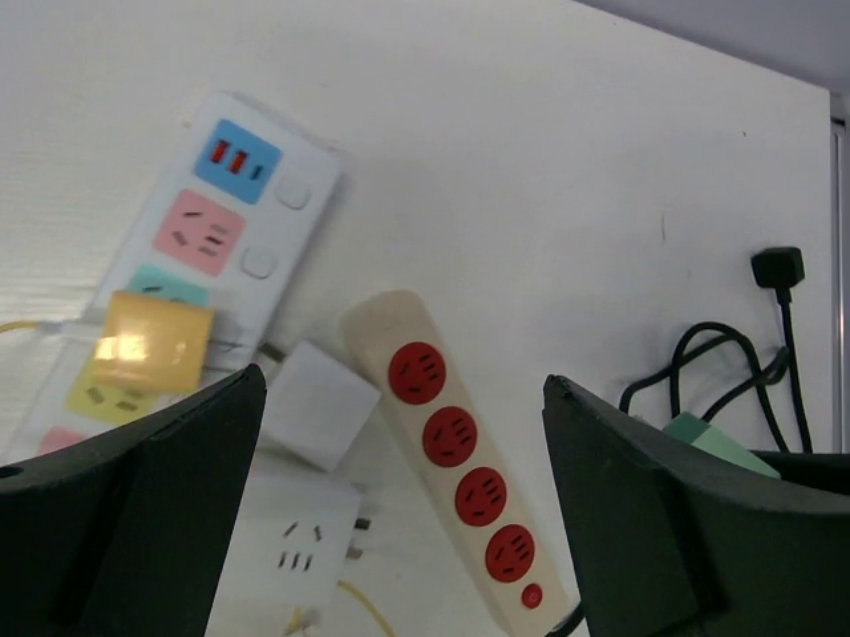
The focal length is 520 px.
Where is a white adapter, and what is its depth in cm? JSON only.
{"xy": [320, 404], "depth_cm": 28.1}
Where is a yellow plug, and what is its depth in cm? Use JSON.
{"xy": [152, 345], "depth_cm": 22.4}
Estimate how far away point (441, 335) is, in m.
0.346
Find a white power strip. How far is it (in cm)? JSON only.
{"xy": [393, 339], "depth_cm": 30.1}
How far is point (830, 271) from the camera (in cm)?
53.1
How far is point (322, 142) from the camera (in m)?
0.315
